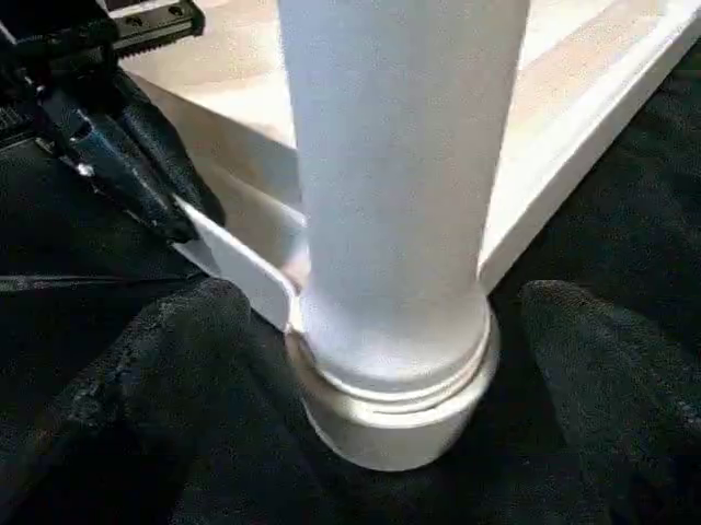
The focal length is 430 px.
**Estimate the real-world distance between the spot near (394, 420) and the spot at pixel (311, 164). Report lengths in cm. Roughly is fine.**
Approx. 7 cm

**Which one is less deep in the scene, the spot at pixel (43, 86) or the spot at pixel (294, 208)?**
The spot at pixel (43, 86)

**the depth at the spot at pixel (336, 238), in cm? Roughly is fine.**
Approx. 9 cm

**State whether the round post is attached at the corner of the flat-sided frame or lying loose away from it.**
The post is standing in place at the corner of the frame.

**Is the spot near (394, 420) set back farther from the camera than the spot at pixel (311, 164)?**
Yes

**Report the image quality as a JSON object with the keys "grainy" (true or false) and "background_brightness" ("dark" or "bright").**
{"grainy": true, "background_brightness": "dark"}

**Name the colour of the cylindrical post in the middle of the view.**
White

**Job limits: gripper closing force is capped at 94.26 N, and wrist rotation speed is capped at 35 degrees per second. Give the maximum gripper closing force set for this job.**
94.26 N

